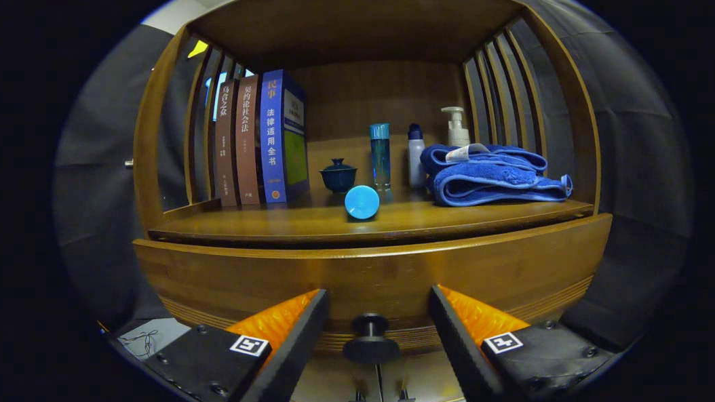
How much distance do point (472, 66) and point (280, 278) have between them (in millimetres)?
610

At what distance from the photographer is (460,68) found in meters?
0.44

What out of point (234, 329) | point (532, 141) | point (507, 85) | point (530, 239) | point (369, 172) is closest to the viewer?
point (234, 329)

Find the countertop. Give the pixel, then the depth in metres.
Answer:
(290,222), 0.205 metres

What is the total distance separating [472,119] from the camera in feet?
1.47

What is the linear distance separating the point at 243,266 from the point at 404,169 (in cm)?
42.7

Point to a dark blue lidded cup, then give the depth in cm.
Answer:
(338, 175), 39.3 cm

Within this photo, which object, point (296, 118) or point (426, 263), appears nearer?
point (426, 263)

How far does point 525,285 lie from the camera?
0.416 feet

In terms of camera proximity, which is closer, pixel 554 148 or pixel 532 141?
pixel 532 141

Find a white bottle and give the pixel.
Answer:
[416,156]

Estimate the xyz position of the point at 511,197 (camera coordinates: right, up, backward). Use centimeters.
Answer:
(17.0, 0.5, -20.4)

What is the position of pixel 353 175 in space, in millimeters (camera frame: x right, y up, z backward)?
(-7, 55, -409)

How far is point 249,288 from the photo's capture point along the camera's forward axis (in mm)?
135

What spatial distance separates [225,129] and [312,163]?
0.744ft

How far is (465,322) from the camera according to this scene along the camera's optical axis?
85 millimetres

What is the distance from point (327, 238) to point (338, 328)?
7.7 cm

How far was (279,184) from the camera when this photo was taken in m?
0.35

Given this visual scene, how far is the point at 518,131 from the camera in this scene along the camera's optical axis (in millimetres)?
282

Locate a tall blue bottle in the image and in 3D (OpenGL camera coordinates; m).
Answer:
(380, 154), at (0.041, 0.098, -0.401)

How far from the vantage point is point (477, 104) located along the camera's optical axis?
42.5 centimetres

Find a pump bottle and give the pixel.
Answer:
(457, 127)
